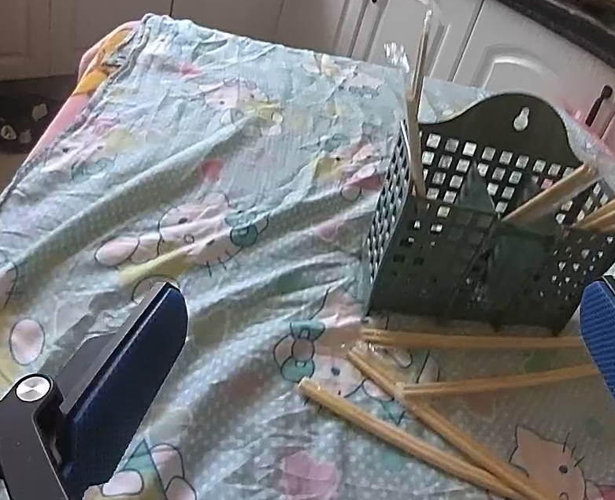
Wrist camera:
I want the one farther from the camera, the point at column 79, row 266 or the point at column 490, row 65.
The point at column 490, row 65.
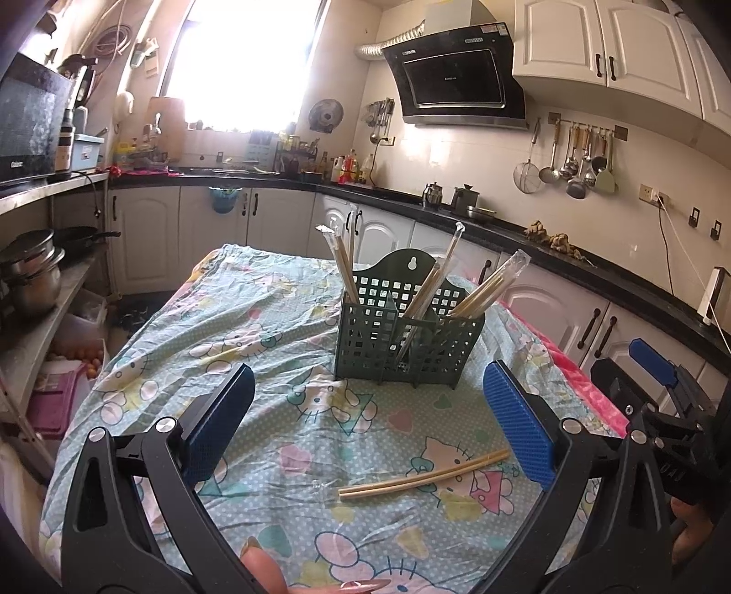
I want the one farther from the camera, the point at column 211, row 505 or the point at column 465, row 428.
The point at column 465, row 428.
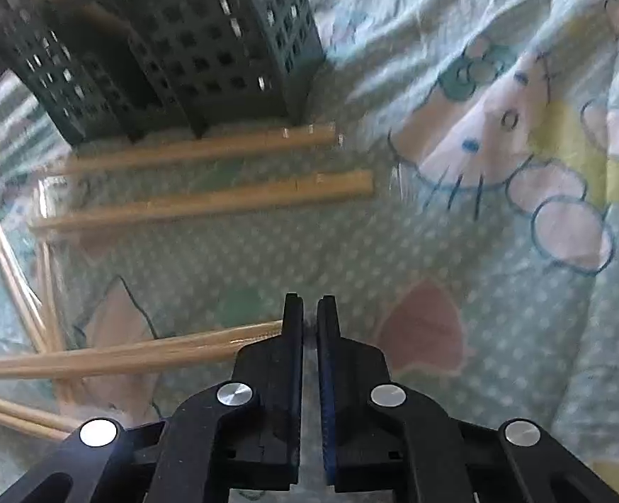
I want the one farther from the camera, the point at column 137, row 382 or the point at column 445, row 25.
The point at column 445, row 25.
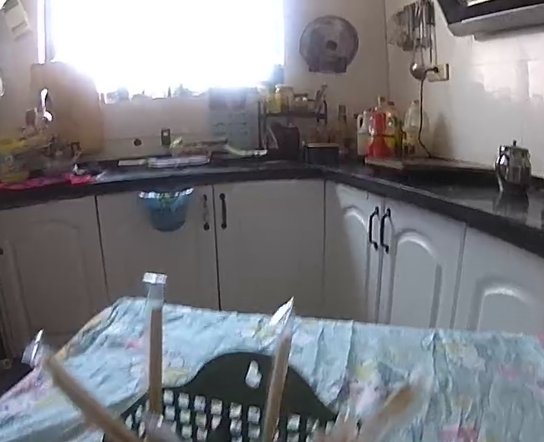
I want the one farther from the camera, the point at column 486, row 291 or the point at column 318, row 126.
The point at column 318, row 126.
